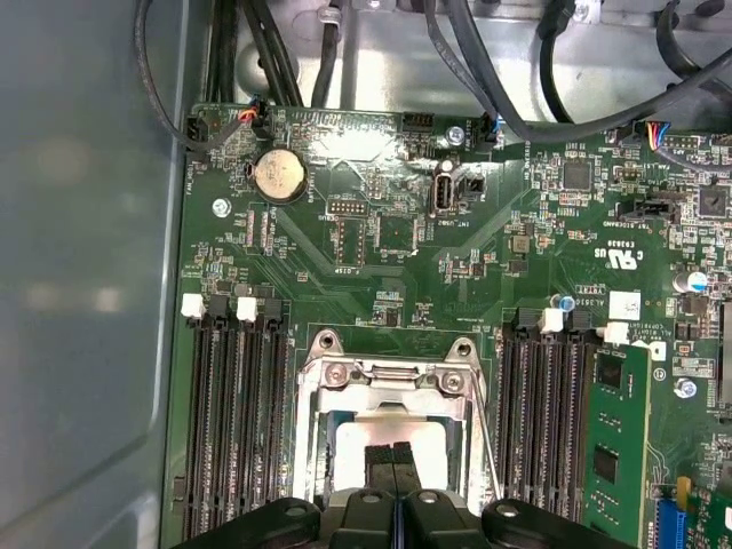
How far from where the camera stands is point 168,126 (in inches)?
6.29

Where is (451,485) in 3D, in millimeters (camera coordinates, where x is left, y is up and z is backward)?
(-34, -81, -178)

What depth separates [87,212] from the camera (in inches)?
5.02

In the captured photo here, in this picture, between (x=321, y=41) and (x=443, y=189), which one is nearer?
(x=443, y=189)

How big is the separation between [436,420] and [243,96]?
163mm

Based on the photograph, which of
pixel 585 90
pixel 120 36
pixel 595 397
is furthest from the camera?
pixel 585 90

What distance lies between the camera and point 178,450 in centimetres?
18.1

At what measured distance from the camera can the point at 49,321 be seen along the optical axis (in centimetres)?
11.4

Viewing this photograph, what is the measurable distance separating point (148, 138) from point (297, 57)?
83 mm

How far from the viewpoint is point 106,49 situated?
0.132 meters

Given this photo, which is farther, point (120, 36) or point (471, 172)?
point (471, 172)

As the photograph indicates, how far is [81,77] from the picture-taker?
12.1 cm

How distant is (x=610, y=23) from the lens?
204 millimetres

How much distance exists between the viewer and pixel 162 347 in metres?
0.178

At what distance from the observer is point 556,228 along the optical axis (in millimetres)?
187

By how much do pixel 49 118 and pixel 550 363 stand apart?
0.183m

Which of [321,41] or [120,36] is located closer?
[120,36]

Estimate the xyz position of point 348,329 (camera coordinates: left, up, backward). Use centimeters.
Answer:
(0.6, -2.1, -18.5)

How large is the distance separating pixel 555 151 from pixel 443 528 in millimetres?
156

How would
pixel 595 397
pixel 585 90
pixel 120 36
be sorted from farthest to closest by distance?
pixel 585 90
pixel 595 397
pixel 120 36

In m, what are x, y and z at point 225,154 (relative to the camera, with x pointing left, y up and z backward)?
(0.057, 0.051, -0.188)

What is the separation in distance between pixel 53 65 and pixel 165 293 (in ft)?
0.295

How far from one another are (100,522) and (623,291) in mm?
209
